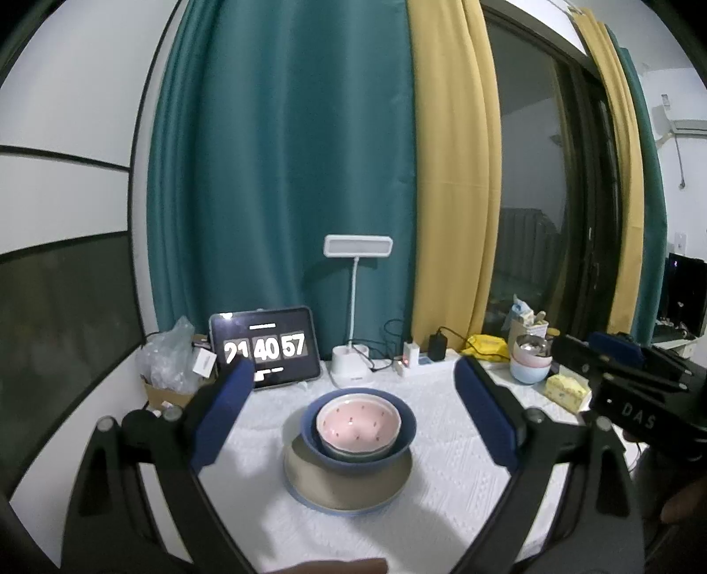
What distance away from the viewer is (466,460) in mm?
370

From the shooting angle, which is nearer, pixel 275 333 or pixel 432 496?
pixel 432 496

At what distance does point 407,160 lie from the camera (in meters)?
0.62

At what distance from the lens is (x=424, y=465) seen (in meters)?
0.37

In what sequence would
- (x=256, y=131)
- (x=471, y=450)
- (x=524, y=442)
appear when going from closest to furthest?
(x=524, y=442) < (x=471, y=450) < (x=256, y=131)

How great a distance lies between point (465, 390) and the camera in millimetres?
97

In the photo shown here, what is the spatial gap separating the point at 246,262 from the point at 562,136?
170.4 centimetres

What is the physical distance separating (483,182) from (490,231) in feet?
0.43

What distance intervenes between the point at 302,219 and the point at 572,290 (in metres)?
1.34

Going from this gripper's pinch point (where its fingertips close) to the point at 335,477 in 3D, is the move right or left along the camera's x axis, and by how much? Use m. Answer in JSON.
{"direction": "left", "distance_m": 0.025}

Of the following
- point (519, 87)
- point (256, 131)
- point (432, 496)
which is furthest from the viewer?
point (519, 87)

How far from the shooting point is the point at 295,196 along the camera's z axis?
2.016ft

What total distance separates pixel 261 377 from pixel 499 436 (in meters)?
0.57

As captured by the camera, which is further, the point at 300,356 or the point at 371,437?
the point at 300,356

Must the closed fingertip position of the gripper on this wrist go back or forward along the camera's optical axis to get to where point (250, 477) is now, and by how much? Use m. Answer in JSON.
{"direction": "forward", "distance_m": 0.193}

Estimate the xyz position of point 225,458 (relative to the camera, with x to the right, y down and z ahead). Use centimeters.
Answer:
(-21.4, 29.3, 35.2)

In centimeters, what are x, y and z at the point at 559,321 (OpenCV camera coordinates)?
(116.1, 20.3, 118.6)

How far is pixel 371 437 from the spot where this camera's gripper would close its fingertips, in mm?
323

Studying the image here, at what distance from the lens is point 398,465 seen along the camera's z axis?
0.33 metres

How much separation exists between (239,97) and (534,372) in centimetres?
96.8

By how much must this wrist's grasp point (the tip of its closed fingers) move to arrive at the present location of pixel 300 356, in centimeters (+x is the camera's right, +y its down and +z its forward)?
(-12.0, 13.5, 48.7)

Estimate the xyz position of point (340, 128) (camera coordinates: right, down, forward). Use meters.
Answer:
(-0.026, -0.362, 0.554)

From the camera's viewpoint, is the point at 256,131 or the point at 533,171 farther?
the point at 533,171

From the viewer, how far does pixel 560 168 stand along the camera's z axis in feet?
3.56

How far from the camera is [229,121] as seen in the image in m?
0.49

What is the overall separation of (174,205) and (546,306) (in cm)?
182.7

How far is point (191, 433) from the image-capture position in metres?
0.06
